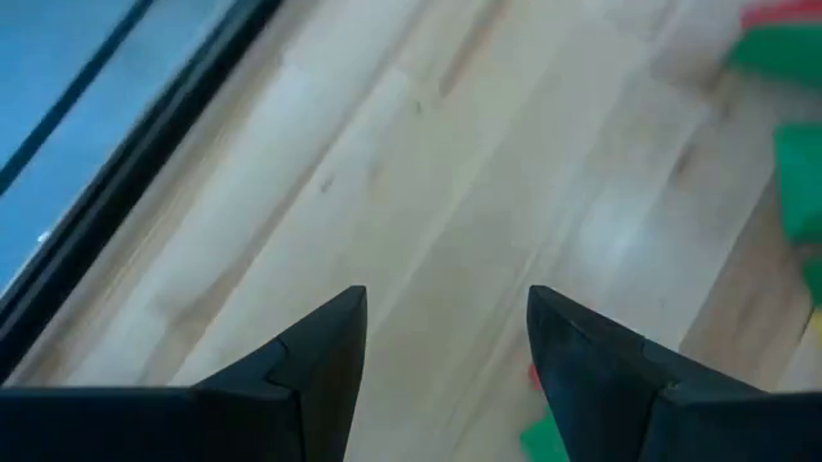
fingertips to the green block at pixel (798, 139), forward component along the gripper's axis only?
12.5 cm.
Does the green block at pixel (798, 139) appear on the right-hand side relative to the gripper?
Yes.
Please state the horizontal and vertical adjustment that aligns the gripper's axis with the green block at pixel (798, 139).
Right by 19.2 cm, up by 2.9 cm.
